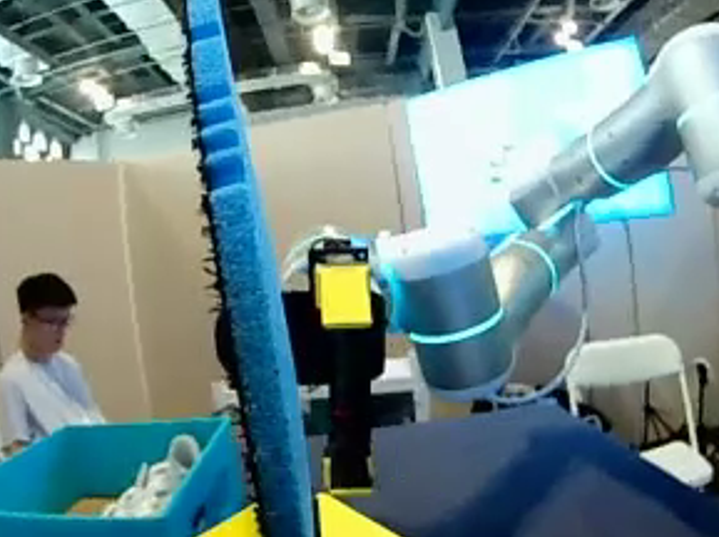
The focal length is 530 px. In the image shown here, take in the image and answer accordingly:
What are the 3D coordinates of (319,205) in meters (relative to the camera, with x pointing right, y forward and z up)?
(-0.189, 2.525, 0.306)

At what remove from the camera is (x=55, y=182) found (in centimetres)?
236.5

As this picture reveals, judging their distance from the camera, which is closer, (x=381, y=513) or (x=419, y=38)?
(x=381, y=513)

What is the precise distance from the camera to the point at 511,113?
1922 millimetres

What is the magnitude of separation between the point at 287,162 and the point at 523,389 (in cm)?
153.7

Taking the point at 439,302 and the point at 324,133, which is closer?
the point at 439,302

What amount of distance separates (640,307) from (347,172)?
4.965ft

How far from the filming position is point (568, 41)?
6381mm

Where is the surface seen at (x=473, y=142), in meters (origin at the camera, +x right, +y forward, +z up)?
(0.464, 2.045, 0.504)

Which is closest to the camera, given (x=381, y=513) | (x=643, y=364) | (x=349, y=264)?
(x=349, y=264)

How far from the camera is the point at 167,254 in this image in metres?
2.677

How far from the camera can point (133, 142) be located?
22.888 ft

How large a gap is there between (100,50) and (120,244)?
4.800 metres

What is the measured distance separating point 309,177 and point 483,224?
3.003 feet

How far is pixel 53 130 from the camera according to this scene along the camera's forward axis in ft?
21.530

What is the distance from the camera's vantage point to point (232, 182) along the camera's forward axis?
70 millimetres

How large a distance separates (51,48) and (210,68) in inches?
292.61

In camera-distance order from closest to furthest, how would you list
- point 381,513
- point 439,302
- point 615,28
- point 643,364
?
point 439,302 < point 381,513 < point 643,364 < point 615,28

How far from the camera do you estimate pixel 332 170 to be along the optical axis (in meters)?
2.515

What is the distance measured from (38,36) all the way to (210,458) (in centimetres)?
686.3

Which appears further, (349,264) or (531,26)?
(531,26)

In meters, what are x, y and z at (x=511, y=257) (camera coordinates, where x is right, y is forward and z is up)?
(0.172, 0.578, 0.014)

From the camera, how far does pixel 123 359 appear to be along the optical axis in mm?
2607
